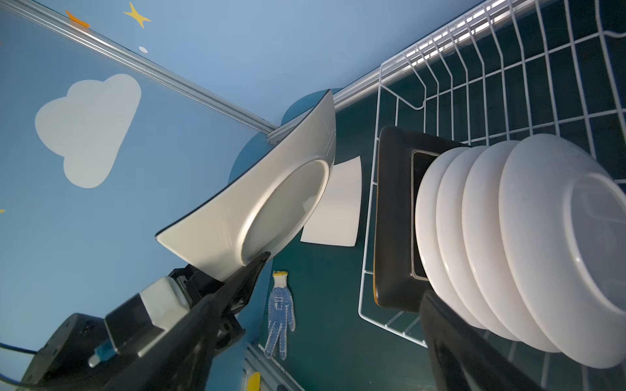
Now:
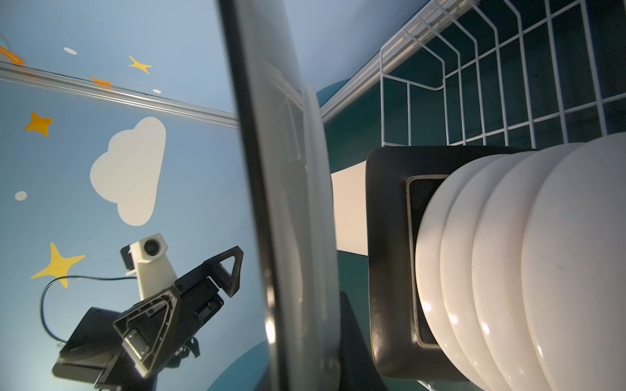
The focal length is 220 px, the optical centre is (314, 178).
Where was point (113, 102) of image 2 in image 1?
[83, 45]
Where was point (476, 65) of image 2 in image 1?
[451, 94]
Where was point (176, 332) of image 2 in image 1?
moved
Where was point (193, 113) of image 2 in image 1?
[177, 84]
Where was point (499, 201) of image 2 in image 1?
[482, 163]
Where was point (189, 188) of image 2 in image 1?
[156, 160]
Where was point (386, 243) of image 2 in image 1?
[393, 196]
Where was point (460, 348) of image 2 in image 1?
[446, 274]
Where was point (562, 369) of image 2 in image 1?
[522, 262]
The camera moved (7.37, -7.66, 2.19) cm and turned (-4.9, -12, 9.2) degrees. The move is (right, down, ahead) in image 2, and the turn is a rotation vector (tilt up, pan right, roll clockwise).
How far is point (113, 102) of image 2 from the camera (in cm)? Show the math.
Same point in image 1: (83, 45)
Lens distortion: small, but non-square pixels can throw off triangulation
Depth: about 65.7 cm
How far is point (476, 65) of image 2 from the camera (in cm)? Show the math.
Same point in image 1: (451, 94)
Lens distortion: small
Without the rotation = (451, 94) rotated by (4.9, 12, -9.2) degrees = (513, 24)
Shift in y = 24 - 65 = -41 px
Pixels from centre = 24 - 178 = -154 px
Depth = (focal length * move down - pixels from centre * move ahead) / shift = (220 * (-7.66) - (-154) * 2.19) / (-41) = (-1685.2 - (-337.26)) / (-41) = -1347.94 / (-41) = 32.9 cm
